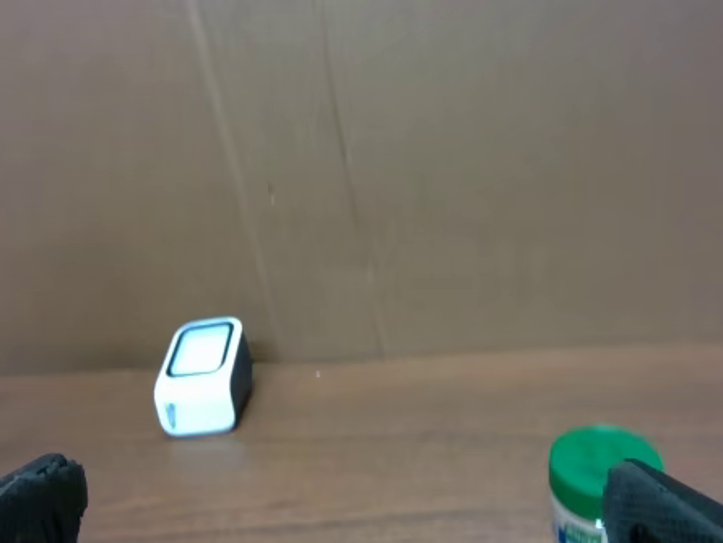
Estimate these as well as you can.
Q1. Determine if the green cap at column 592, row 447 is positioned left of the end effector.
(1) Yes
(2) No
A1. 2

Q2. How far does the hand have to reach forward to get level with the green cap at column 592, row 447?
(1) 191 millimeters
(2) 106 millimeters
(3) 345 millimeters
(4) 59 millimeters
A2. 1

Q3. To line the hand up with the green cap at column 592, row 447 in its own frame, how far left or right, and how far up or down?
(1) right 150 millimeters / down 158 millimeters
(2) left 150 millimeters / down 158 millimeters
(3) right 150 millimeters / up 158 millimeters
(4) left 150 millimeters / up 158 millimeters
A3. 1

